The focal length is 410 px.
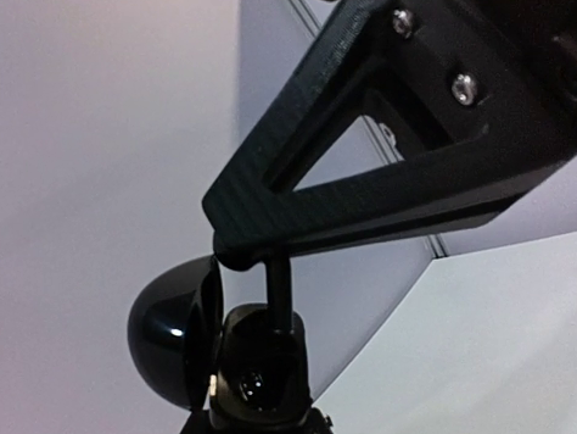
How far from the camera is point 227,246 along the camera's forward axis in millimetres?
94

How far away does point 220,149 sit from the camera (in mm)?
694

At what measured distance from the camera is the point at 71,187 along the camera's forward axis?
0.531 meters

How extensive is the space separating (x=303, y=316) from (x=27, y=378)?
18.19 inches

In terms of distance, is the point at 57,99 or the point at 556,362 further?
the point at 57,99

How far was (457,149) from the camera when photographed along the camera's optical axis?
79 millimetres

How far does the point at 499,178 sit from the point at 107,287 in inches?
21.80

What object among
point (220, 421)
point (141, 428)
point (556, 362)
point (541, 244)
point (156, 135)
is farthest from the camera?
point (541, 244)

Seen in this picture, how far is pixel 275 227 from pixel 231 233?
0.035ft

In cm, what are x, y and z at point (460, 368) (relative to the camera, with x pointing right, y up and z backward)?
(25.8, -22.3, -55.4)

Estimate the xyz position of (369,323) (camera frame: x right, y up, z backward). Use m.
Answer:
(0.165, -0.214, -0.811)

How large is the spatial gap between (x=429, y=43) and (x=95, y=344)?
1.825ft

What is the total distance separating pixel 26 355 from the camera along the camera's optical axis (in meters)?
0.446

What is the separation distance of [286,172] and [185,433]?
62 millimetres

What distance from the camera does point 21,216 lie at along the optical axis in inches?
18.93

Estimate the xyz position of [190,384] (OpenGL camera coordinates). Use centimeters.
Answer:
(-1.8, -3.2, -7.4)

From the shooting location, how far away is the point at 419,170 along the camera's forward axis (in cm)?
8.2

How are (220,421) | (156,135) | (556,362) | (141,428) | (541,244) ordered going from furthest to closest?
(541,244), (156,135), (141,428), (556,362), (220,421)

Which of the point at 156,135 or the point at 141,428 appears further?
the point at 156,135

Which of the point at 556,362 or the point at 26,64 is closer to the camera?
the point at 556,362

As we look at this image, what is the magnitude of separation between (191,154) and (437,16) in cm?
61.1

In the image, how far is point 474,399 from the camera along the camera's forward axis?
0.481m

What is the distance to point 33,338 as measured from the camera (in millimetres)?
458
